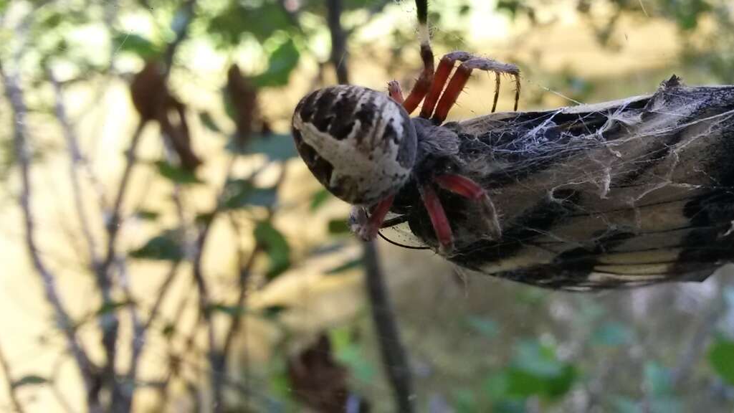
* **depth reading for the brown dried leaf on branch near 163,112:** 34 centimeters
